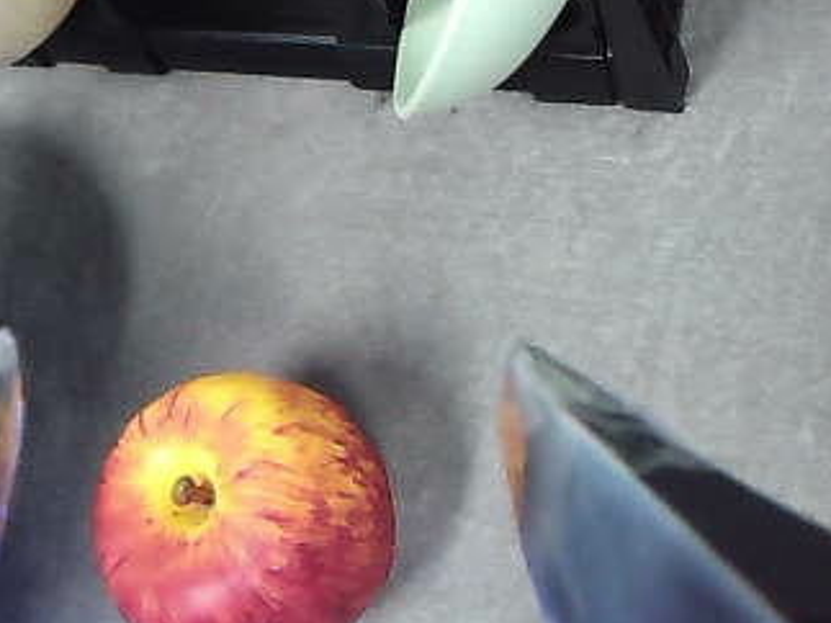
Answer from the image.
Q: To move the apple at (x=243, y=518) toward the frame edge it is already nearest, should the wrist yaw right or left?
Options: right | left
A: right
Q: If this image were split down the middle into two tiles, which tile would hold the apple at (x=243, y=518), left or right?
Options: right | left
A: left
